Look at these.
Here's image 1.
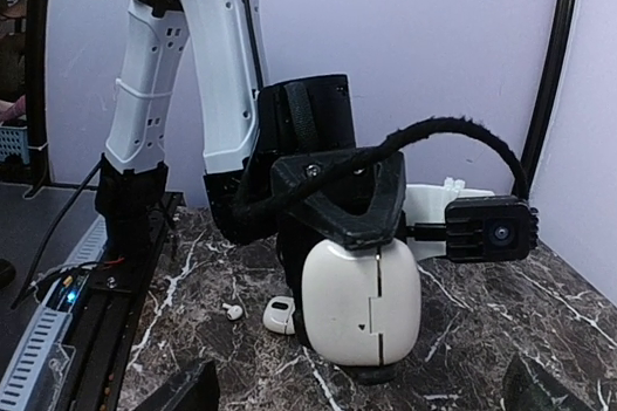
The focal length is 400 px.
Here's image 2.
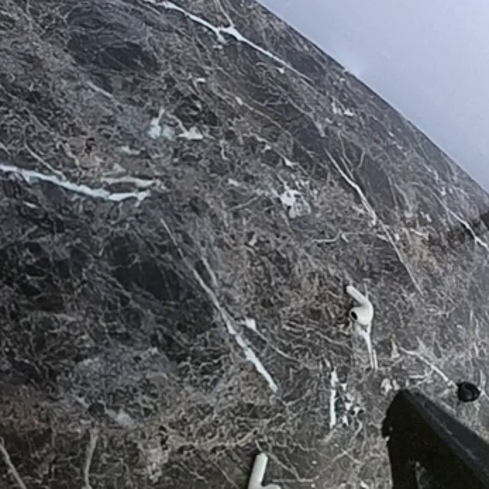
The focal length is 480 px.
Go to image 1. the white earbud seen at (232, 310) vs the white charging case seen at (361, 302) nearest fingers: white charging case
